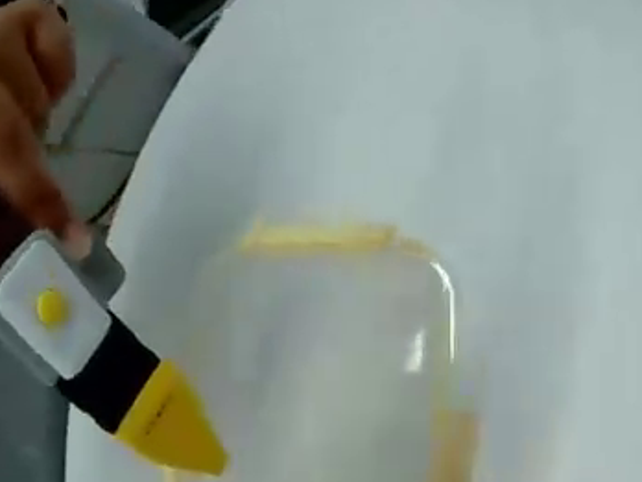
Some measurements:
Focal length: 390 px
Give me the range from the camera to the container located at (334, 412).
191 mm.
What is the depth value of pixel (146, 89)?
343 mm.
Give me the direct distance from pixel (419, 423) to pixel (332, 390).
Close to 49 mm.
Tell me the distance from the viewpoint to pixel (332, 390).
That's 195 mm.
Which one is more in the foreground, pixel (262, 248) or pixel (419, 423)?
Pixel (419, 423), it seems.
